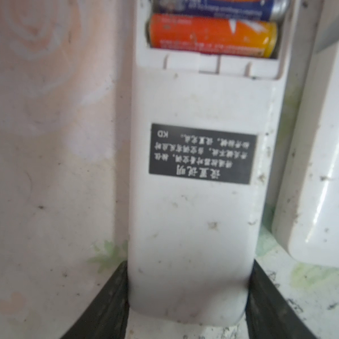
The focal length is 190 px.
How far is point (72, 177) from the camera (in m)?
0.089
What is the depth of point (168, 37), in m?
0.062
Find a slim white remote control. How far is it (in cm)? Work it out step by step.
Position in the image: (194, 205)
Endpoints: (199, 324), (215, 54)
Apparent size = √((215 − 199)² + (324 − 54)²) = 270 px
Actual size ≈ 9.8 cm
Depth = focal length × actual size ÷ apparent size = 190 × 9.8 ÷ 270 = 6.9 cm
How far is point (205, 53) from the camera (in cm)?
6.2
